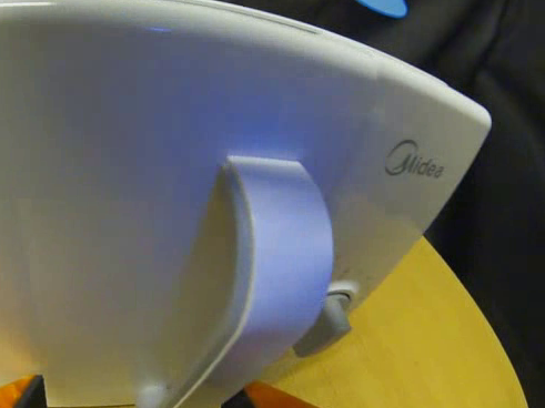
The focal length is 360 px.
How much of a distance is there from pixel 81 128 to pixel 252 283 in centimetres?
4.6

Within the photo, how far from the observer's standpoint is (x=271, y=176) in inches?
2.93

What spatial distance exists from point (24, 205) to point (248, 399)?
0.114 metres

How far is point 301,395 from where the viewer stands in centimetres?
24.2

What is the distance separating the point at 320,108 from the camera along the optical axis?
77mm

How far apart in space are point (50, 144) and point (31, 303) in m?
0.061

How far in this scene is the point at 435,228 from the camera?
0.836 meters

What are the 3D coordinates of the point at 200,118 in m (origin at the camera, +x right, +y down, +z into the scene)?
(-0.013, -0.019, 0.067)

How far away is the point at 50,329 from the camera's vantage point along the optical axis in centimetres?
9.5

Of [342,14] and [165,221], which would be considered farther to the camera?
[342,14]

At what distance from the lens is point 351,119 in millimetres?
83

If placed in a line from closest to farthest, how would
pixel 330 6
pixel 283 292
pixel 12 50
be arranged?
pixel 12 50, pixel 283 292, pixel 330 6

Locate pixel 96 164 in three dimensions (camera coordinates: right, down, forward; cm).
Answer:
(-3.5, -1.0, 6.4)

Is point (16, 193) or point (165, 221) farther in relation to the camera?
point (165, 221)

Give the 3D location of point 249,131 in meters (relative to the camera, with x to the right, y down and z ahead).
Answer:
(-0.004, -0.017, 0.074)

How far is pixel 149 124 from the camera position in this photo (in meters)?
0.064

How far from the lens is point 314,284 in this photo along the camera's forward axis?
0.230ft

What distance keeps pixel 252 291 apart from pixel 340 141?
46 millimetres

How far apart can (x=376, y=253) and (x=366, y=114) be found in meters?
0.066

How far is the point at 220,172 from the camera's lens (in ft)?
0.254

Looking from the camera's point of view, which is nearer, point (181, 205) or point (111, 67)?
point (111, 67)

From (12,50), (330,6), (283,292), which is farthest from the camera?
(330,6)
